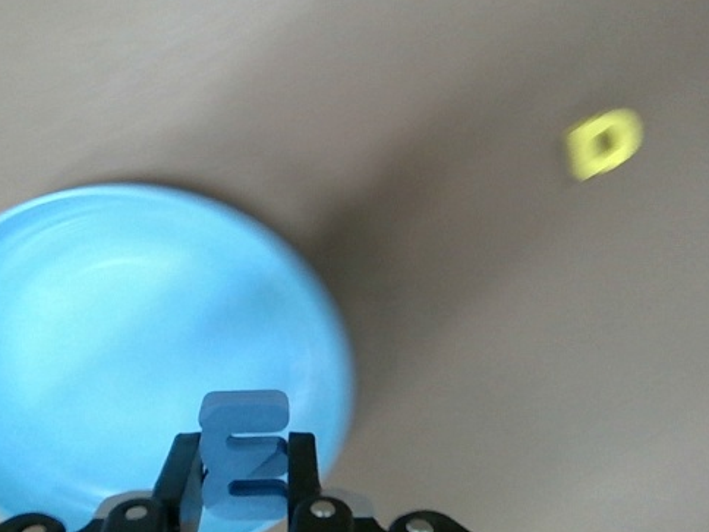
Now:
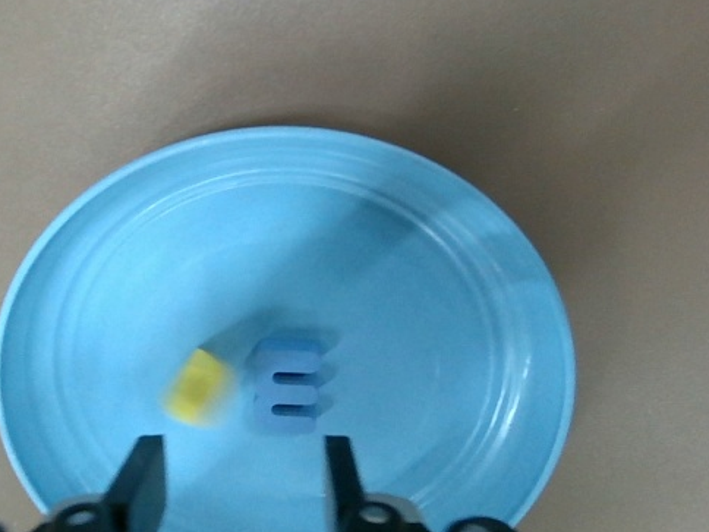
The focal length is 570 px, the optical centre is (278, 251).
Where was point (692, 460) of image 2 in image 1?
[457, 446]
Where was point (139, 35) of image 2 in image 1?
[37, 111]
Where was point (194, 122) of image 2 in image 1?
[76, 174]
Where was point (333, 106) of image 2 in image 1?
[177, 168]
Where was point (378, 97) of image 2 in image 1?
[210, 164]
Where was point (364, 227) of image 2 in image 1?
[197, 258]
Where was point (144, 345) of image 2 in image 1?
[35, 337]
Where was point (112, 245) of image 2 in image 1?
[10, 261]
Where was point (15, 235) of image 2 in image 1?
out of view
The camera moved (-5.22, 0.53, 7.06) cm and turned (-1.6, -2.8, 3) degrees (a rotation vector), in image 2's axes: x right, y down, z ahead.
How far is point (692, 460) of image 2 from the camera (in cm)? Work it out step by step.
Same point in image 1: (457, 446)
Lens distortion: small
Without the rotation = (457, 446) rotated by (1.6, 2.8, -3) degrees = (496, 421)
Parallax in x = 496 - 692 = -196 px
Pixels from centre = 496 - 278 = 218 px
Depth = (focal length · move right - pixels from centre · move ahead) / parallax = (570 · (-5.22) - 218 · 7.06) / (-196) = (-2975.4 - 1539.08) / (-196) = -4514.48 / (-196) = 23.0 cm
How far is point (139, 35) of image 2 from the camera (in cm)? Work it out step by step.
Same point in image 1: (37, 111)
Lens distortion: small
Without the rotation = (37, 111) rotated by (1.6, 2.8, -3) degrees = (60, 109)
Parallax in x = 60 - 139 = -79 px
Pixels from centre = 60 - 278 = -218 px
Depth = (focal length · move right - pixels from centre · move ahead) / parallax = (570 · (-5.22) - (-218) · 7.06) / (-79) = (-2975.4 - (-1539.08)) / (-79) = -1436.32 / (-79) = 18.2 cm
